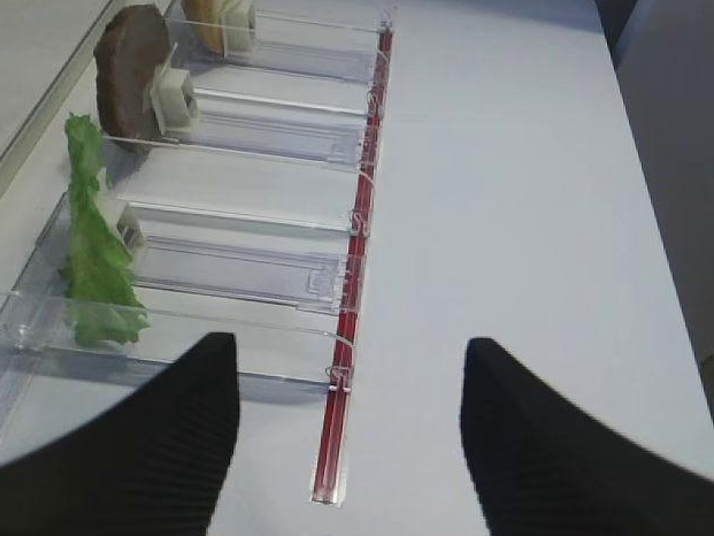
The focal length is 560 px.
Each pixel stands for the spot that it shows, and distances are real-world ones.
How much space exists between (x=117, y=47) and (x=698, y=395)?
1.223ft

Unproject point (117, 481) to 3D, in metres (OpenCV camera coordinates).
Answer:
(-0.027, 0.024, 0.065)

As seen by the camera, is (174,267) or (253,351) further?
(174,267)

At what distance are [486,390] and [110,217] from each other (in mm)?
253

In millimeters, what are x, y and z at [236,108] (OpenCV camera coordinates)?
(-91, -120, 422)

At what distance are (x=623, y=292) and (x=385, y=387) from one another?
16.4 centimetres

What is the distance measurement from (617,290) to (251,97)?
0.294 m

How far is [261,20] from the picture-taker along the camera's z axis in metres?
0.490

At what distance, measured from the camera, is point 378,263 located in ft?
1.140

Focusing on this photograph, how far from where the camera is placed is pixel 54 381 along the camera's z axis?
0.290m

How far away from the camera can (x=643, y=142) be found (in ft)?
1.857

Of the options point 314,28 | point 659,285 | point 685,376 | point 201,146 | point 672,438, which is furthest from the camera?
point 314,28

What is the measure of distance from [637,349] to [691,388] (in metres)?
0.033

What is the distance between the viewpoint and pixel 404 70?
0.463 metres

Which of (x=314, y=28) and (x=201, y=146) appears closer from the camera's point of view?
(x=201, y=146)

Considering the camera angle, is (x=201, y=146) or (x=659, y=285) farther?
(x=201, y=146)

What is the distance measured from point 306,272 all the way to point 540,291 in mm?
144

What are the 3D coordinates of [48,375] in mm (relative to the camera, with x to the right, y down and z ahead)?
(-157, 55, 292)

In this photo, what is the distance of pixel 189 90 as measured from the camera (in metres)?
0.377

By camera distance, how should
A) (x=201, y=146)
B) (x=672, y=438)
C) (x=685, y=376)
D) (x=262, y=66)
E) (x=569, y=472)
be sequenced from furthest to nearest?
(x=262, y=66)
(x=201, y=146)
(x=685, y=376)
(x=672, y=438)
(x=569, y=472)

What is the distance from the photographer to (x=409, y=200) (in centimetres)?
38.0

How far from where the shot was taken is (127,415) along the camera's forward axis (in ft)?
0.273

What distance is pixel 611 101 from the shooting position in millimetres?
457
